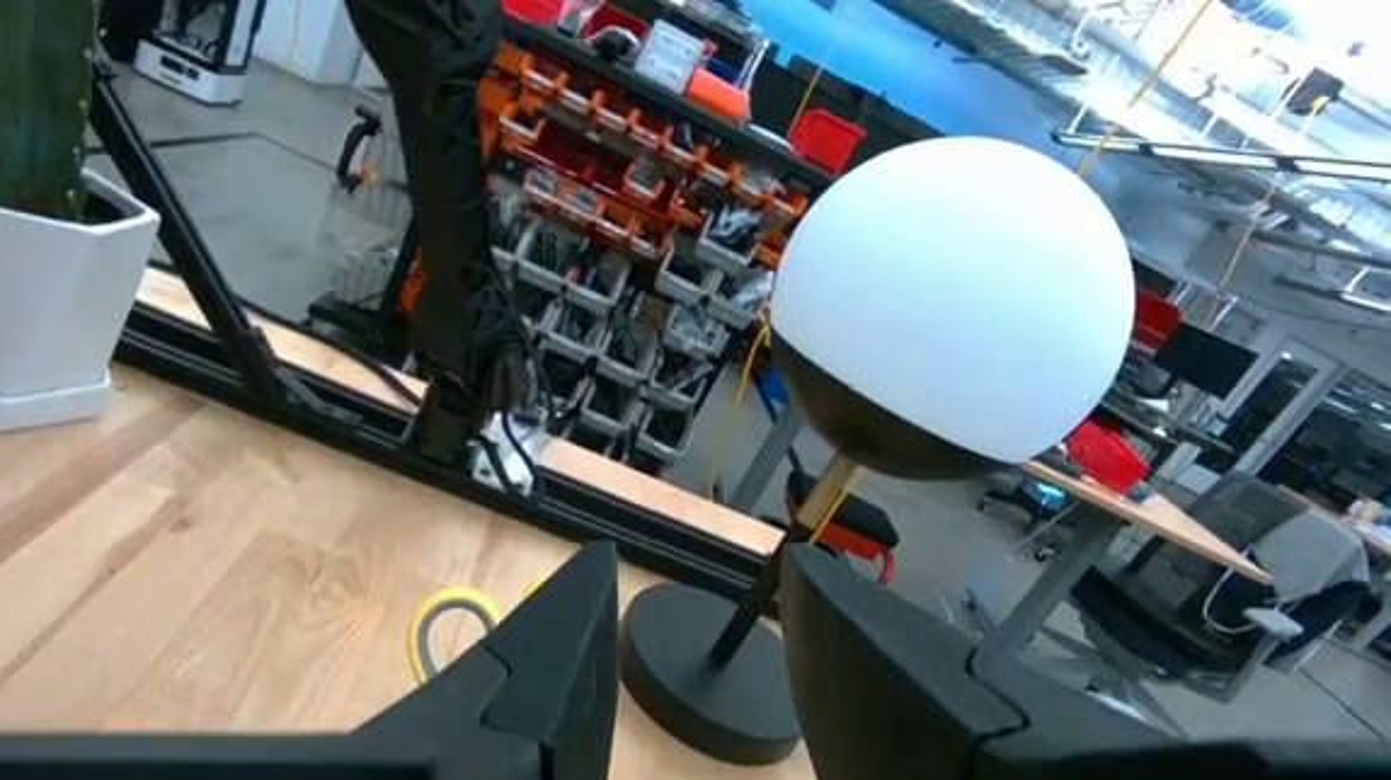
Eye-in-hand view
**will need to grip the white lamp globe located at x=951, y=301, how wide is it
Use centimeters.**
18

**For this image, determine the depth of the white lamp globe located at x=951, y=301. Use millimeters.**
398

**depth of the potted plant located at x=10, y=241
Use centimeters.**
43

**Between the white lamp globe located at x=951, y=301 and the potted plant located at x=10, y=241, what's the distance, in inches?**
20

